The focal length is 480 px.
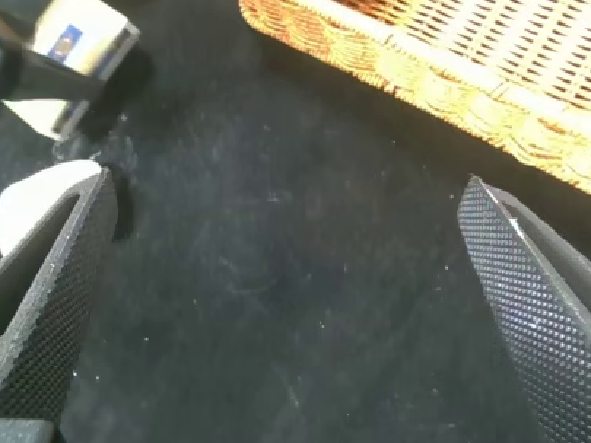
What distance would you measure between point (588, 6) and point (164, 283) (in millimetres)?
296

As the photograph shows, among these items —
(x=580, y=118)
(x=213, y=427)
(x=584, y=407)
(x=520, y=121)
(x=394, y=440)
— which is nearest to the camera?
(x=584, y=407)

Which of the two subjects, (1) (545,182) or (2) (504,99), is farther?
(1) (545,182)

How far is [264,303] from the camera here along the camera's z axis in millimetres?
289

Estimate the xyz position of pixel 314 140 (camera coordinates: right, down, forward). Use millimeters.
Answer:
(11, -51, 301)

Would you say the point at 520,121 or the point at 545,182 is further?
the point at 545,182

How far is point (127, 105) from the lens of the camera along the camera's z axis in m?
0.338

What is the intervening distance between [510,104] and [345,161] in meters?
0.102

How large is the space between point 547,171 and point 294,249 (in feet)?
0.475

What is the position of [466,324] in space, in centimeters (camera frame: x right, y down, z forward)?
(9.0, 5.5, 26.2)

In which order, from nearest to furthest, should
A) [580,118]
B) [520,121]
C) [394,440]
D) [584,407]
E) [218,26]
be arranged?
[584,407] < [580,118] < [520,121] < [394,440] < [218,26]

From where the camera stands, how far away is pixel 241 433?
10.96 inches

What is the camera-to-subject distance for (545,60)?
0.271 metres

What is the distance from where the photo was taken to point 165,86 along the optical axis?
333 mm

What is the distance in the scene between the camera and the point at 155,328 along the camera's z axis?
0.302 m

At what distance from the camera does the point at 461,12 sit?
0.287m

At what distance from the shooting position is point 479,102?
241 millimetres

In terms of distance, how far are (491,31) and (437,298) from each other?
15.6 cm

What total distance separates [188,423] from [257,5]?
263 millimetres

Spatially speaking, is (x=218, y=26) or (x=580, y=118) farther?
(x=218, y=26)

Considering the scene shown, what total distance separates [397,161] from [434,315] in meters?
0.091

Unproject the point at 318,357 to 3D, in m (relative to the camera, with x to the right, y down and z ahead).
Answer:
(0.013, 0.079, 0.277)

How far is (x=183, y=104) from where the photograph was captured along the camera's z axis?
327 mm
